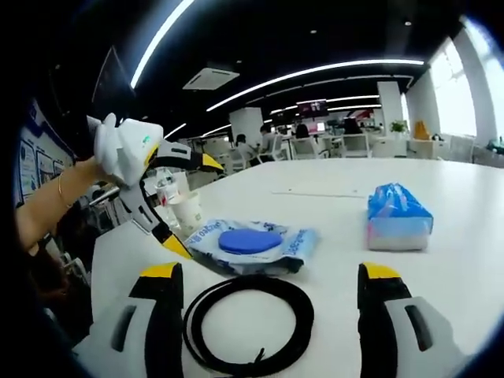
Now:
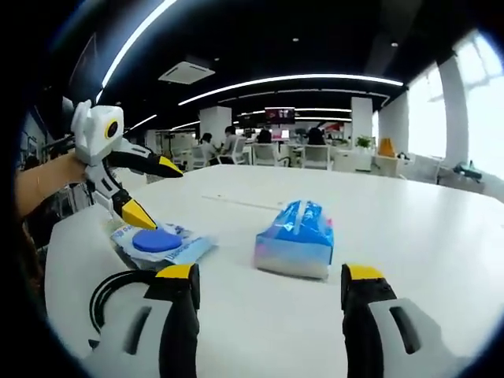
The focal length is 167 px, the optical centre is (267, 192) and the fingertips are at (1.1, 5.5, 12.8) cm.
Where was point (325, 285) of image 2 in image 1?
[427, 254]
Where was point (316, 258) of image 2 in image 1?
[420, 230]
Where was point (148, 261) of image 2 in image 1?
[257, 263]
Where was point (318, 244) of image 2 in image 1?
[422, 217]
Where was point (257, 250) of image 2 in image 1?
[370, 232]
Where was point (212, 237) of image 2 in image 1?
[316, 228]
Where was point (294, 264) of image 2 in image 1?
[404, 239]
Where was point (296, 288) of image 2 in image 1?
[407, 261]
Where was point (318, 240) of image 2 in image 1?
[421, 213]
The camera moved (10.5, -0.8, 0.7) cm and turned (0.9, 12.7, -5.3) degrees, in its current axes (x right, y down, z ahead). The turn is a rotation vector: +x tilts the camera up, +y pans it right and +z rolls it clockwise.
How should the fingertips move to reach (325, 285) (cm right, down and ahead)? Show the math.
Same point in image 1: (427, 254)
Lens distortion: too large to triangulate
Depth ≈ 17.8 cm
Right of the camera ≈ 7.3 cm
Down from the camera ≈ 11.8 cm
Offset = (right, down, depth) - fingertips = (7.3, 11.8, 17.8) - (1.1, 5.5, 12.8) = (6.2, 6.3, 5.0) cm
Between the fingers? no
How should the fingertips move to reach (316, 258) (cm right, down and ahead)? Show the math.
Same point in image 1: (420, 230)
Lens distortion: too large to triangulate
Depth ≈ 18.1 cm
Right of the camera ≈ 5.8 cm
Down from the camera ≈ 7.9 cm
Offset = (right, down, depth) - fingertips = (5.8, 7.9, 18.1) - (1.1, 5.5, 12.8) = (4.7, 2.4, 5.3) cm
Between the fingers? no
